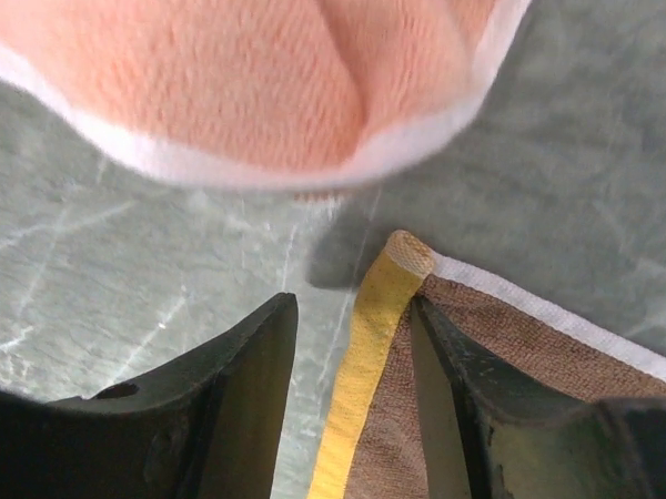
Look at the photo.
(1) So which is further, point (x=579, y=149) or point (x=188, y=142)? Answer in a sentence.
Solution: Depth comparison of point (x=579, y=149) and point (x=188, y=142): the farther is point (x=579, y=149).
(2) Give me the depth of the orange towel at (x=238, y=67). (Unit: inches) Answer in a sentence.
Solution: The orange towel at (x=238, y=67) is at a depth of 2.7 inches.
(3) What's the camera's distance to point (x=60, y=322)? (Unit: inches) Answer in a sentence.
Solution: The camera sees point (x=60, y=322) at a depth of 8.7 inches.
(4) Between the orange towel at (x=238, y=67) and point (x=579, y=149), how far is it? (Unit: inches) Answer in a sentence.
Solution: The estimated distance from the orange towel at (x=238, y=67) to point (x=579, y=149) is 3.4 inches.
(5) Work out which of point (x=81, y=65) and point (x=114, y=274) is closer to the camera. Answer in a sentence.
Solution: When point (x=81, y=65) and point (x=114, y=274) are compared by distance to the camera, the closer is point (x=81, y=65).
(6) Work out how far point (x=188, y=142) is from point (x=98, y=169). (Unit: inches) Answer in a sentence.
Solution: The 3D distance between point (x=188, y=142) and point (x=98, y=169) comes to 4.6 inches.
